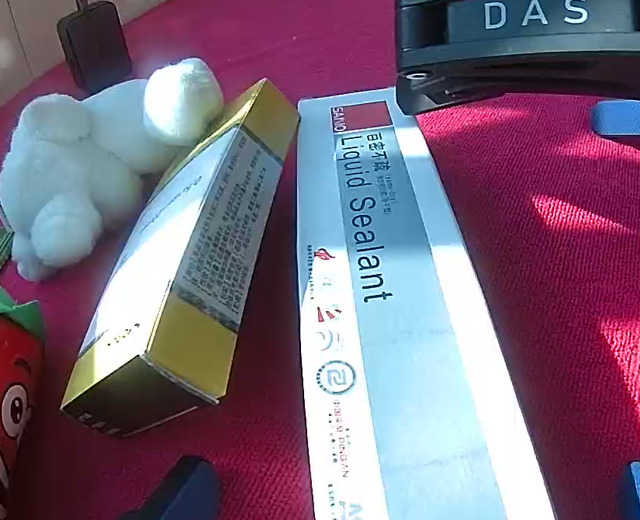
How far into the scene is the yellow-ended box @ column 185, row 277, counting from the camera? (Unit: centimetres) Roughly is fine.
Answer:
The depth is 10cm.
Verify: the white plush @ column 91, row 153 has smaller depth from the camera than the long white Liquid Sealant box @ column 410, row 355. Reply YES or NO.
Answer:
NO.
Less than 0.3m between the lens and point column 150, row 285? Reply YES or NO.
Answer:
YES.
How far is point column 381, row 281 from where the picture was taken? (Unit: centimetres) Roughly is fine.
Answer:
Close to 11cm.
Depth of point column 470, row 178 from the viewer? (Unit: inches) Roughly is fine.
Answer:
I'd estimate 7in.
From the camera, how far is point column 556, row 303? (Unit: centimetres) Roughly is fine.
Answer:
Depth: 13cm.
